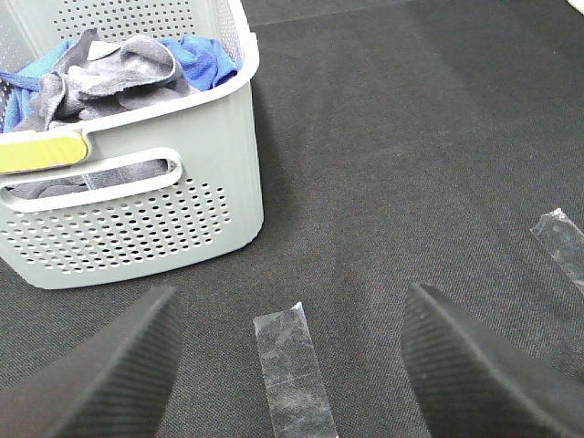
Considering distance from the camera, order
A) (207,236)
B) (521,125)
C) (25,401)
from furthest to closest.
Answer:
(521,125), (207,236), (25,401)

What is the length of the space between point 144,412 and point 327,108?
1.675ft

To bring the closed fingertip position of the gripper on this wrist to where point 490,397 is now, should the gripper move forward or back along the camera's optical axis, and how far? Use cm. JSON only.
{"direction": "back", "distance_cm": 4.5}

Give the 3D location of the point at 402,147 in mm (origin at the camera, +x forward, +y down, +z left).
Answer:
(519, -59, -129)

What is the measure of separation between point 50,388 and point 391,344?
13.06 inches

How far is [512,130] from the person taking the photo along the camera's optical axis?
0.526 m

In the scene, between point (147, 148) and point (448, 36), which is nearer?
point (147, 148)

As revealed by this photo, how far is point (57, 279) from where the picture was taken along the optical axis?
397 millimetres

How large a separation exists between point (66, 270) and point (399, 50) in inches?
20.30

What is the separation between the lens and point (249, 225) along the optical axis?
1.375 ft

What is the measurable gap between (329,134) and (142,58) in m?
0.222

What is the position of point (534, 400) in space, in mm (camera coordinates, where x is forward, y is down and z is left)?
(68, 30, -37)

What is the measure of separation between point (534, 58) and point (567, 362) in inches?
16.98

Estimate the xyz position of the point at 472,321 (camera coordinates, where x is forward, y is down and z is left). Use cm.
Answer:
(9.7, 2.6, -3.9)

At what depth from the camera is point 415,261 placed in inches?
16.45

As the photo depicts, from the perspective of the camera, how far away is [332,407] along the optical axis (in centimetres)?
33.9

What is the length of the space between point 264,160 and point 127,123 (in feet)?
0.811

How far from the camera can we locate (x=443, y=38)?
665 millimetres

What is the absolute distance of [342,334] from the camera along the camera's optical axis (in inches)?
14.79

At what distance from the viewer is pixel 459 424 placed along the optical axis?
0.089 metres

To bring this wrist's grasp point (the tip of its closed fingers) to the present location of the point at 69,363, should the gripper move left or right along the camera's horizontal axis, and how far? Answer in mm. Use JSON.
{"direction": "left", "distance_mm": 39}

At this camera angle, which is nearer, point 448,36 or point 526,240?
point 526,240

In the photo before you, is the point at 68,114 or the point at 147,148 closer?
the point at 147,148

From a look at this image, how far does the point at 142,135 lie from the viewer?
0.296 meters

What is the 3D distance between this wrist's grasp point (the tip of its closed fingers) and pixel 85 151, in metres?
0.219

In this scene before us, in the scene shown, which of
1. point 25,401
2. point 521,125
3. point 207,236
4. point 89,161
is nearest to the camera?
point 25,401

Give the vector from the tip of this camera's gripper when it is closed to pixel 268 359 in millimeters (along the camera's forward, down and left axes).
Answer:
(244, 98, 18)
